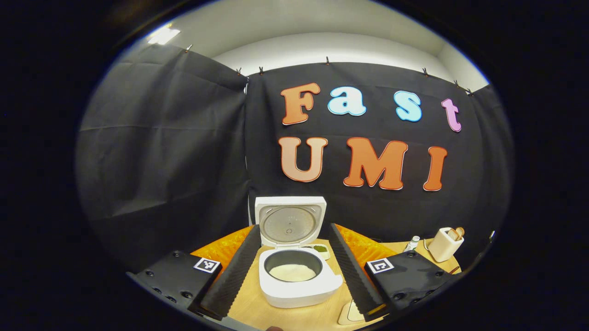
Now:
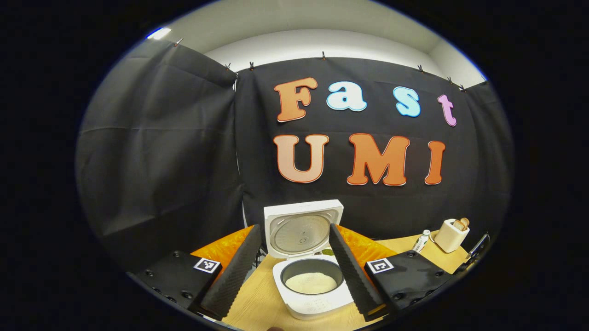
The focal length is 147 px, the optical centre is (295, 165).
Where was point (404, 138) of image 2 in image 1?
[402, 143]
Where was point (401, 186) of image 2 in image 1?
[397, 190]
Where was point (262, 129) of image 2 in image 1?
[269, 131]
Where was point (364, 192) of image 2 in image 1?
[360, 194]
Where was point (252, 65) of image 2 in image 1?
[261, 70]
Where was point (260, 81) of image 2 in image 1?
[269, 85]
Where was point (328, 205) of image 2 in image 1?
[312, 201]
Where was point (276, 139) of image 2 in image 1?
[280, 141]
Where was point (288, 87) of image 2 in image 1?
[293, 92]
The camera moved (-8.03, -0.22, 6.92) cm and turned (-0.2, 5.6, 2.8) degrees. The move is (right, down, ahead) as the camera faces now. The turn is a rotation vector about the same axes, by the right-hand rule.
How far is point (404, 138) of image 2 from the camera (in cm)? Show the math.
Same point in image 1: (402, 143)
Lens distortion: too large to triangulate
Depth by eye ≈ 65.4 cm
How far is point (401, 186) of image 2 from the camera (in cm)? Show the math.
Same point in image 1: (397, 190)
Lens distortion: too large to triangulate
Depth by eye ≈ 67.4 cm
